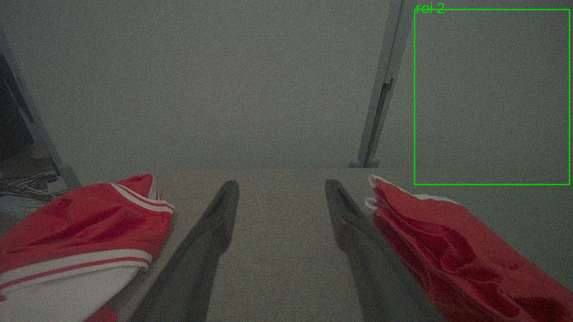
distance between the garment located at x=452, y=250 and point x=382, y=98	0.607 m
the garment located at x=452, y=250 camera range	0.161 m
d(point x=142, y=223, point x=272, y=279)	0.171 m
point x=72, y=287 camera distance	0.171 m
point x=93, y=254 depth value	0.188 m
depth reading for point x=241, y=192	0.359 m
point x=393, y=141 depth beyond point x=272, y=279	0.529 m
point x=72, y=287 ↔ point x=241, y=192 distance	0.223 m
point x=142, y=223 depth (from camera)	0.259 m
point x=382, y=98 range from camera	0.671 m
